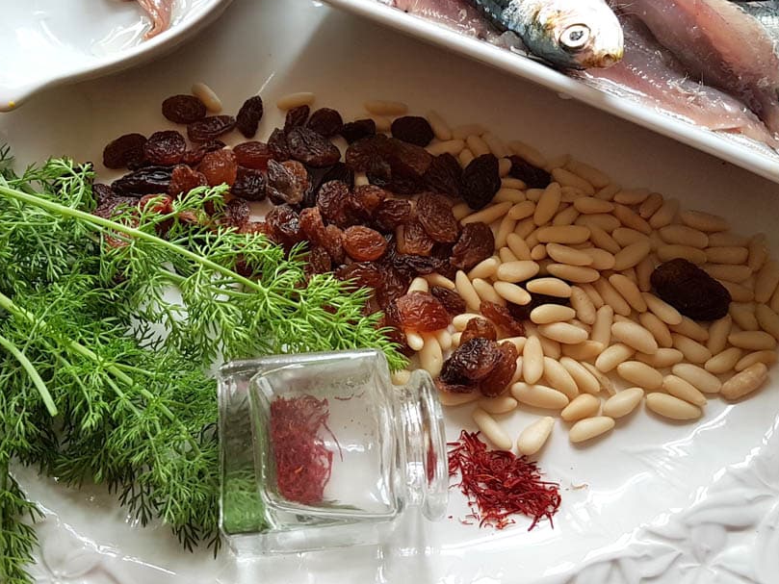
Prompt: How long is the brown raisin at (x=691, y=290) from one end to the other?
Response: 2.0 cm.

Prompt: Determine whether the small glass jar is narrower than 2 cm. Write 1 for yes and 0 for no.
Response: 0

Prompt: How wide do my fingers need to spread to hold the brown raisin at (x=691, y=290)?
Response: 1.2 cm.

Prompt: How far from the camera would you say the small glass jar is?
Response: 29.6 cm.

